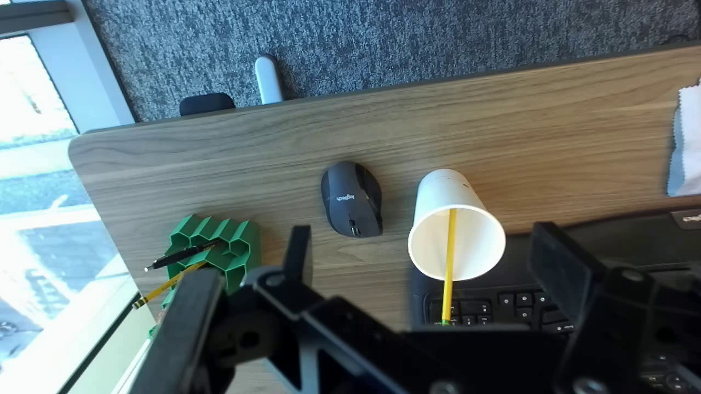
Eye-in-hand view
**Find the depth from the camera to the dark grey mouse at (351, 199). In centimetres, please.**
45.3 centimetres

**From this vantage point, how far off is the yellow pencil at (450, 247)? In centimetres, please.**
42.0 centimetres

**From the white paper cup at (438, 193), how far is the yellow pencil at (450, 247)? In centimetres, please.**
5.9 centimetres

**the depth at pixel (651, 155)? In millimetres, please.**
427 millimetres

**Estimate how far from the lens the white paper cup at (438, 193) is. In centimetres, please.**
40.8 centimetres

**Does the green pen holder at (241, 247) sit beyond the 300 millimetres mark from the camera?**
Yes

